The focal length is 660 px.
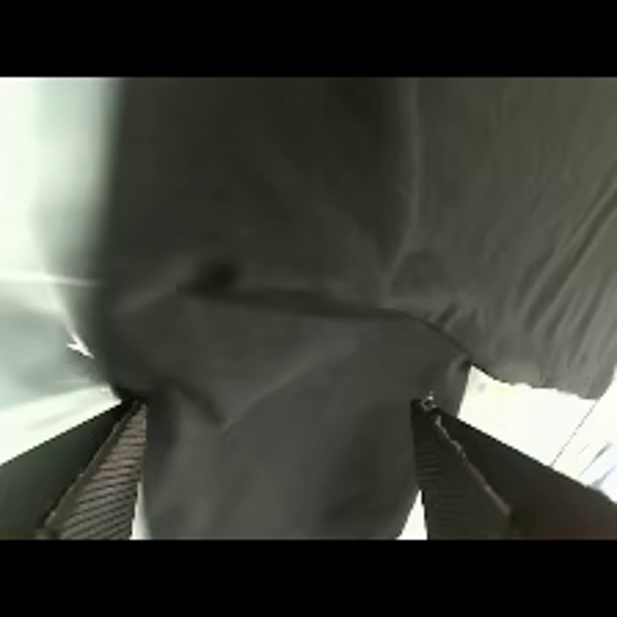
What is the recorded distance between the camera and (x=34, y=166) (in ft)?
0.421

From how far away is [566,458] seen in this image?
2.441 feet

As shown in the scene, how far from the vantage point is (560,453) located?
695 mm
